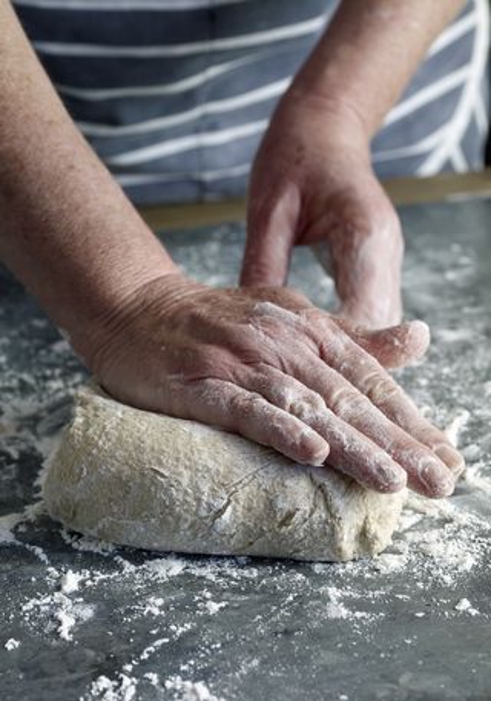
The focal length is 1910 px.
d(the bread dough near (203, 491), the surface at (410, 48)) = 42.3cm
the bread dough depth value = 92.5cm
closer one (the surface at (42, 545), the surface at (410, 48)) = the surface at (42, 545)
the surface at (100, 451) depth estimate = 94.1cm
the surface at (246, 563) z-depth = 93.1cm
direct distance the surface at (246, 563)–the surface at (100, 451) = 9.0cm
